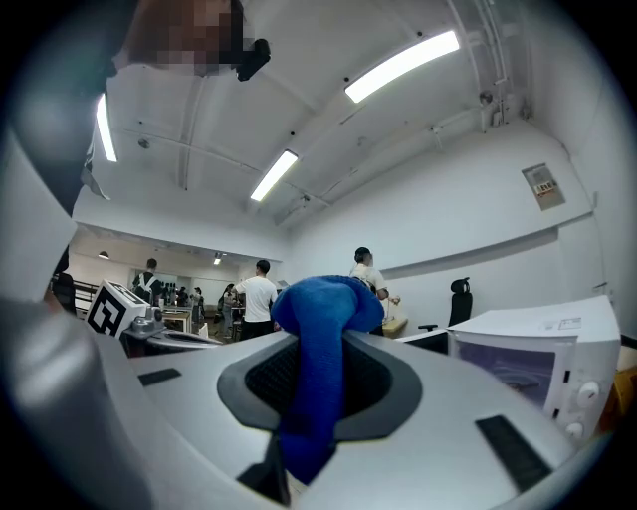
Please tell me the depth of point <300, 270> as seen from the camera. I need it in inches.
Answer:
About 141.7in.
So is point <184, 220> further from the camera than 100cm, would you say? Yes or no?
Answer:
Yes.
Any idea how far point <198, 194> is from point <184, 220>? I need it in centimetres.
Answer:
About 67.5cm.
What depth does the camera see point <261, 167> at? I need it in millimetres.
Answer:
About 2420mm.
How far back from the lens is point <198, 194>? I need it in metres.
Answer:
About 2.662m.
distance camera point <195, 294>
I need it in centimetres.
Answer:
About 415.4cm.
